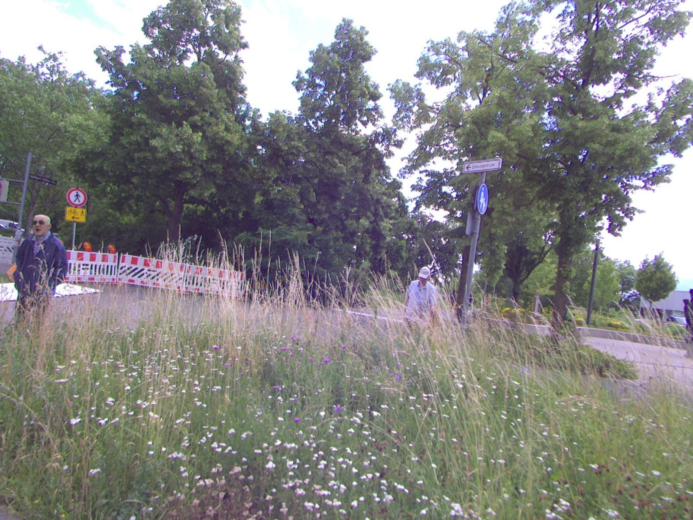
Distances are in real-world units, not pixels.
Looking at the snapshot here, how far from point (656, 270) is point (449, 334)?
33135 mm

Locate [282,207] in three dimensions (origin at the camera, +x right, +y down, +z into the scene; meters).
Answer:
(-2.47, -1.91, 16.42)

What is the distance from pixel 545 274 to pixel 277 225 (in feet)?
117

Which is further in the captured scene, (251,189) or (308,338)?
(251,189)

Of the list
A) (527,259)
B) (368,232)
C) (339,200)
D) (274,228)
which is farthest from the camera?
(527,259)

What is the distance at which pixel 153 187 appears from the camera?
15.5 meters

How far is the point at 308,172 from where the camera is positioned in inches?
689

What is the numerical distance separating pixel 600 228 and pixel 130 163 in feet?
50.2

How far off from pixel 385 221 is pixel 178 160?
9.56 metres

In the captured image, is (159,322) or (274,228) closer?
(159,322)

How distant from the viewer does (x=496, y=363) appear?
16.1 feet

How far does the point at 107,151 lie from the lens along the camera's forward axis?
15.7 m

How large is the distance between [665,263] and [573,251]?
1030 inches

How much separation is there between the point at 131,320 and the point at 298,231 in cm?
832

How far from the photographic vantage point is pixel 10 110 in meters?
28.2

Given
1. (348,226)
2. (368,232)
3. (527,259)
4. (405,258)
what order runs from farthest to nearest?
(405,258) > (527,259) > (348,226) > (368,232)

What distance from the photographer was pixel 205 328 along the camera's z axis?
890cm

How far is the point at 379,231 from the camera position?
19.8 meters

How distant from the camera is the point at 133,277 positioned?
16.7 m

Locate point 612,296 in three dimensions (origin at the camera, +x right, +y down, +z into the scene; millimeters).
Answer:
(25612, 3369, 41121)

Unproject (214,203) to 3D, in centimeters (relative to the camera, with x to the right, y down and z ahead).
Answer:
(-599, -242, 1938)

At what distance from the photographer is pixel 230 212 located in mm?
20523

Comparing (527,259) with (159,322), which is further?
(527,259)
